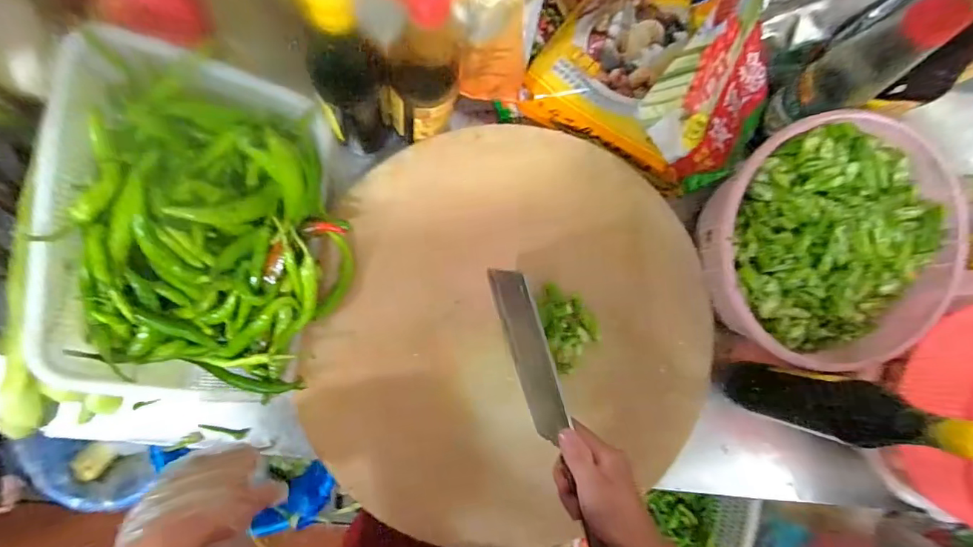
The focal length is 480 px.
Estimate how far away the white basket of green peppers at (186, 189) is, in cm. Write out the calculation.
Endpoints: (110, 27), (110, 392)
Physical span ~ 33.7 cm
Span in the image = 392 - 27 = 365 px
Distance from the camera = focal length * physical span / span in the image = 480 * 33.7 / 365 = 44.3 cm
